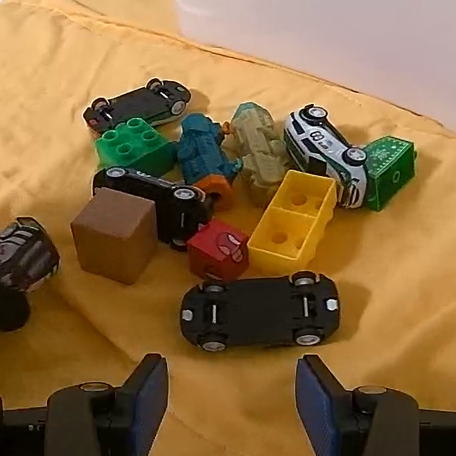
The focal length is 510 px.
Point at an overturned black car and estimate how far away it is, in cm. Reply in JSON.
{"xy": [260, 311], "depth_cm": 19.1}
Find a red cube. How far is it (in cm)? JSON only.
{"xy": [217, 251], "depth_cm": 20.6}
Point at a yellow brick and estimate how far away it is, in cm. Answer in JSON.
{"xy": [294, 215], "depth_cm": 20.9}
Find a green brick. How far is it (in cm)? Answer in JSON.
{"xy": [134, 146], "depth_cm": 24.6}
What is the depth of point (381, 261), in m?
0.210
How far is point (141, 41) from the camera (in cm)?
32.0
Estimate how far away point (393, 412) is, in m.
0.086
